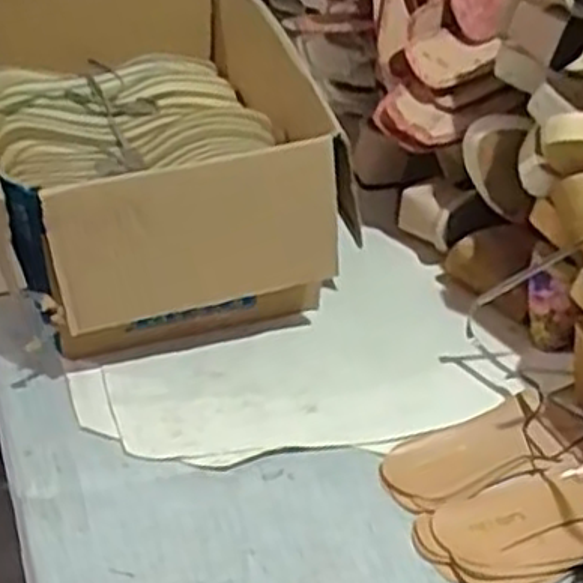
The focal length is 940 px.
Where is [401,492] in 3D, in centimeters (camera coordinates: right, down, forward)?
(8.5, 15.4, 71.2)

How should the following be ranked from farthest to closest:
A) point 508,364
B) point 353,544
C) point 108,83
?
1. point 108,83
2. point 508,364
3. point 353,544

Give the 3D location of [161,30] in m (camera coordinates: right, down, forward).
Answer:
(-0.131, -0.257, 0.974)

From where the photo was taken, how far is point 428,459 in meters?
0.735

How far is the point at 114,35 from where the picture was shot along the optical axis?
3.157 ft

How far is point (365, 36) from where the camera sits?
1045 millimetres

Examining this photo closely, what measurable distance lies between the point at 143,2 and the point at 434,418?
1.613ft

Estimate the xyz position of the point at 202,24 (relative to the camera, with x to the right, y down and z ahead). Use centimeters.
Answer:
(-9.0, -26.1, 96.9)

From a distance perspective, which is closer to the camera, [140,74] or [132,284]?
[132,284]

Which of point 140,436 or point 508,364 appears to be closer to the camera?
point 140,436

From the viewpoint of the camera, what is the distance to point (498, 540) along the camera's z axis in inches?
26.89

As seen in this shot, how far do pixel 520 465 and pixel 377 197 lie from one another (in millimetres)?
369

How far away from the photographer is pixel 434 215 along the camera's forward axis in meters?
0.898

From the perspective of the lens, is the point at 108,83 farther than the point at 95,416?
Yes

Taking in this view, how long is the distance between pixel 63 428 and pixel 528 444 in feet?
1.211

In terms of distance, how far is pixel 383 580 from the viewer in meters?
0.657

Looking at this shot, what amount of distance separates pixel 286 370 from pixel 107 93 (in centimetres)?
34.0

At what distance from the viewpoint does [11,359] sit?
0.793 m

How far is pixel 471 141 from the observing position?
82.9 cm

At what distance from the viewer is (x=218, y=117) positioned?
91.5cm

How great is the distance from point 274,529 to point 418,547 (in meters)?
0.106

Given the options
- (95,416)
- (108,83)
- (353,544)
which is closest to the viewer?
(353,544)

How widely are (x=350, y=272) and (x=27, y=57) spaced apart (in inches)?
15.59
